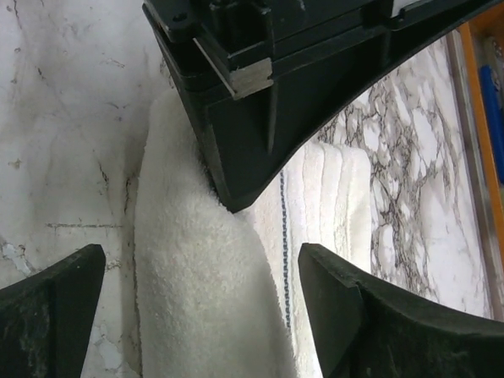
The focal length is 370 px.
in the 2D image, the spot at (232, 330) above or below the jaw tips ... below
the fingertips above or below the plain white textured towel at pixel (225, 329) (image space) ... above
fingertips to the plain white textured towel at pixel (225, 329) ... 32 millimeters
